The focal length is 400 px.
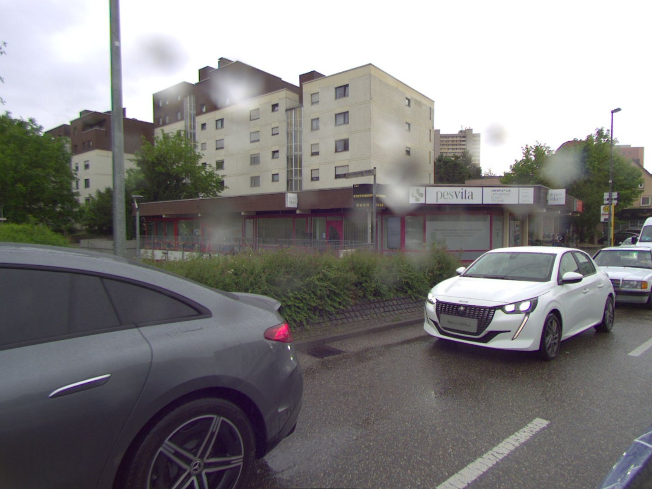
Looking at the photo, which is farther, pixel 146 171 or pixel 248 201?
pixel 146 171

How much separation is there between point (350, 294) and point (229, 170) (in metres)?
49.6

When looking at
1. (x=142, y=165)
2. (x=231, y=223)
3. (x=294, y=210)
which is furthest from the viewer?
(x=142, y=165)

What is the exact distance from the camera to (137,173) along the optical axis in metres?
38.6

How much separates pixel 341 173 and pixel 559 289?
38.7m

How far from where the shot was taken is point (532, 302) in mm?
5148

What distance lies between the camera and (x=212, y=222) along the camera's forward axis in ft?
104

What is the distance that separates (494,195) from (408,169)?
87.8 feet

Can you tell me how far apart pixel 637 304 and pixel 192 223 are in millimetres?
33153

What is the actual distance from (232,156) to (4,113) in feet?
160

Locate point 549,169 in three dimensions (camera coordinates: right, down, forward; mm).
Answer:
(22763, -7348, 41234)

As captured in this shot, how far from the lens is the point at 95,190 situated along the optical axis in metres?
57.1

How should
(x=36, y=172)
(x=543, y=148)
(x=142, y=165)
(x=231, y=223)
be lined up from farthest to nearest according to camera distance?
(x=543, y=148)
(x=142, y=165)
(x=36, y=172)
(x=231, y=223)

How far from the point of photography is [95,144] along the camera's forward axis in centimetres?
5875

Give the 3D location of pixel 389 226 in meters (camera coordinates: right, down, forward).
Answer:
(3.48, -0.96, 22.29)

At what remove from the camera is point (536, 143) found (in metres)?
44.9

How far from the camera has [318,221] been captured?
26173 millimetres

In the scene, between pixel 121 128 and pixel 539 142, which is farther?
pixel 539 142

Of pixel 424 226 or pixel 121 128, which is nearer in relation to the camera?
pixel 121 128

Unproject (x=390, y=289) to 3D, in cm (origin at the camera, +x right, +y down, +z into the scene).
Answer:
(134, 89, 840)

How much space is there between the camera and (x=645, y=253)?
1053 centimetres

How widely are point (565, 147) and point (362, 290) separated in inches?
1782

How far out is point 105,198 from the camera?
56.4 metres
